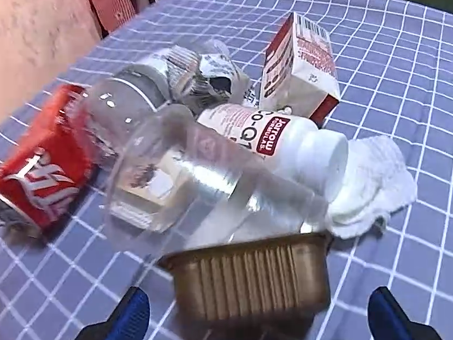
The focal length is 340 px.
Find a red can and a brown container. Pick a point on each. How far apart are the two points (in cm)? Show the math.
Red can: at (31, 189), depth ≈ 18.2 cm
Brown container: at (268, 281), depth ≈ 11.4 cm
Offset across the image ≈ 15.4 cm
Depth offset = 18.2 − 11.4 = 6.8 cm
Distance = √(offset across the image² + depth offset²) = √(15.4² + 6.8²) = 16.8 cm
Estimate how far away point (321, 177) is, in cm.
16.1
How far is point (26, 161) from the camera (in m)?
0.180
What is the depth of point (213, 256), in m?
0.117
